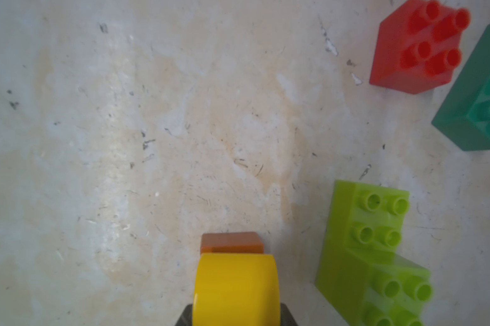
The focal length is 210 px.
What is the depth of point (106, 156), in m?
0.110
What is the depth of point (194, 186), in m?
0.116
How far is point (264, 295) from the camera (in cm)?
7.5
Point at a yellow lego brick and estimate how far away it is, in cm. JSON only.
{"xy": [236, 292], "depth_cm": 7.4}
